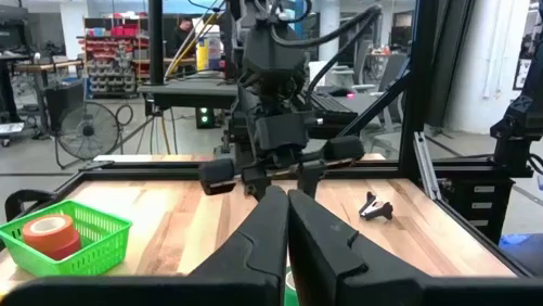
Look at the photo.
Do you think the point at [61, 112] or the point at [12, 256] is closer to the camera? Answer in a sentence.
The point at [12, 256] is nearer the lens.
depth from camera for the point at [136, 0]
Tell me briefly.
Roughly 431 centimeters.
Distance of the point at [12, 256] relative to the point at [0, 103]? Answer in a sentence.
I'd say 391 centimeters.
What's the z-distance of the point at [74, 192] from the camera? Answer in a sentence.
I'd estimate 68 centimeters.
Okay, how far behind the point at [230, 171] does the point at [500, 80] sit? Answer in a sentence.
My estimate is 338 centimeters.
How far into the scene is the point at [0, 103], counting from the camera? Answer in a sentence.
The camera is 344 centimeters from the point at [0, 103].
Estimate how far the point at [500, 80] lies from the point at [136, 0] in the physical scene. Tell me briefly.
Looks like 434 centimeters.
